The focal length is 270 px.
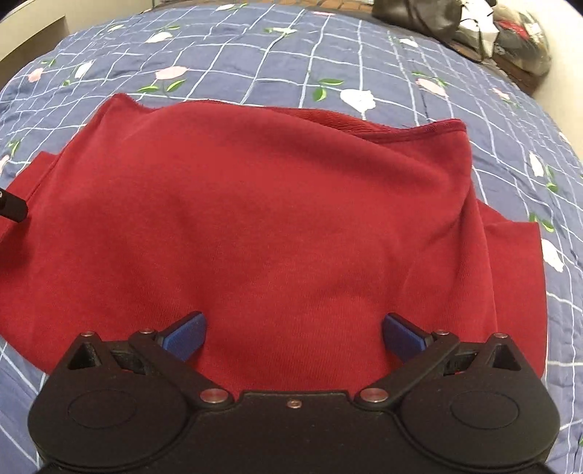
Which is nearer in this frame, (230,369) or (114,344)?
(114,344)

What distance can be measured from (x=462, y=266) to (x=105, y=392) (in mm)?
183

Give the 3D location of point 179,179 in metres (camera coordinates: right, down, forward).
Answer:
(-0.075, -0.047, 0.160)

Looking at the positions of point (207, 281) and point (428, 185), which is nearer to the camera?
point (207, 281)

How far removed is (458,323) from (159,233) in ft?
0.600

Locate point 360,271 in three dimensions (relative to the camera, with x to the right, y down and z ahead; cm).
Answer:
(3.6, 1.1, 14.9)

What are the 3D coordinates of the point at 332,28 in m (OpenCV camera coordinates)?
(0.070, -0.425, 0.386)

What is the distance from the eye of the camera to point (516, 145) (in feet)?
0.929

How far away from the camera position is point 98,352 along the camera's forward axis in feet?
0.216

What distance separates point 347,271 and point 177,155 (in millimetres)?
139

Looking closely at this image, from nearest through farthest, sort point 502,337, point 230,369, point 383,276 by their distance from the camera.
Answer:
point 502,337, point 230,369, point 383,276

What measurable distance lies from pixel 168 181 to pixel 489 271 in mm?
214

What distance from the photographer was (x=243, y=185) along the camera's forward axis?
164 mm

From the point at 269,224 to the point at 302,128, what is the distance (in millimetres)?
83

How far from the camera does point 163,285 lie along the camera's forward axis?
0.141 metres

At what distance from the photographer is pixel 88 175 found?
0.163 m

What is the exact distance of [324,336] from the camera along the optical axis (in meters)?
0.136

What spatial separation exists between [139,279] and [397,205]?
6.64 inches

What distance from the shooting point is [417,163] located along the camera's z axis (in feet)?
0.593

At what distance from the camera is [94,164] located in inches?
6.69

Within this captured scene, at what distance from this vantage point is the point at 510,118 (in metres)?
0.327

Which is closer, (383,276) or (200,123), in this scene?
(383,276)

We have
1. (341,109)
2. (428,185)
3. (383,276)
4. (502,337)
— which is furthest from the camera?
(341,109)
